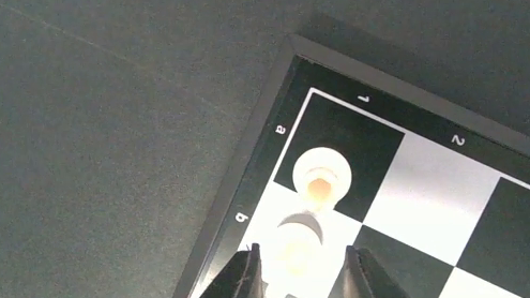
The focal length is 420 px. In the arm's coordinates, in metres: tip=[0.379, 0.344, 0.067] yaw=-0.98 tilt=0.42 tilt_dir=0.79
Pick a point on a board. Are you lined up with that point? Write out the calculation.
Board: at (512, 247)
Spot straight below the gripper: (311, 229)
Offset right in the image ≈ 0.062 m
Offset up in the image ≈ -0.005 m
Image right, in the arm's axes = (cos(yaw), sin(yaw)) = (cos(-0.98), sin(-0.98)) = (0.557, -0.830)
Image up, in the arm's axes = (-sin(yaw), cos(yaw)) = (0.830, 0.557)
Move = offset right × image right + offset up × image up = 0.062 × (0.557, -0.830) + (-0.005) × (0.830, 0.557) = (0.030, -0.054) m
Target = tip + move = (0.379, 0.344) + (0.030, -0.054) = (0.409, 0.290) m
Distance to move = √(0.030² + (-0.054)²) = 0.062 m
Lined up (within 0.02 m)? 0.062 ≥ 0.02, so no
